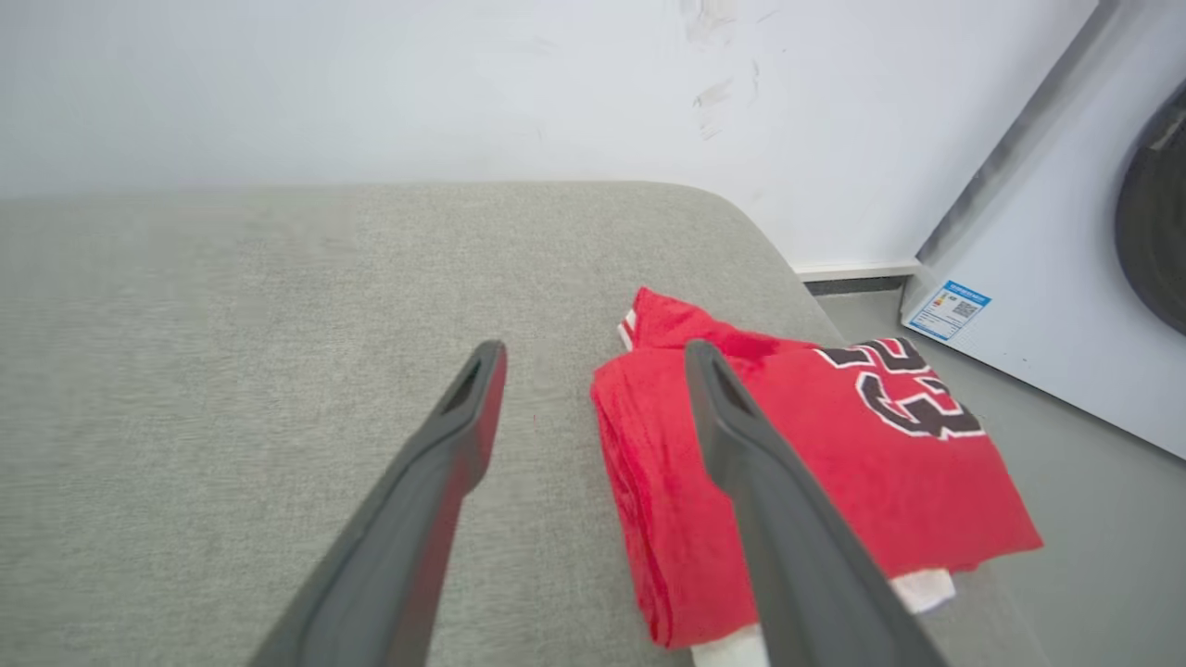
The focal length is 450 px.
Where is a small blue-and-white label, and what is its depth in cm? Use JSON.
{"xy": [948, 311], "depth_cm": 76.5}
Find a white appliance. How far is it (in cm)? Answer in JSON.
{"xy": [1047, 307], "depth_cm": 68.3}
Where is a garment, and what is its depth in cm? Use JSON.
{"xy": [880, 483], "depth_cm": 19.9}
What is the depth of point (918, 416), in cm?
22.4
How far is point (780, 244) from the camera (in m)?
0.76
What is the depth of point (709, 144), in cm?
60.3
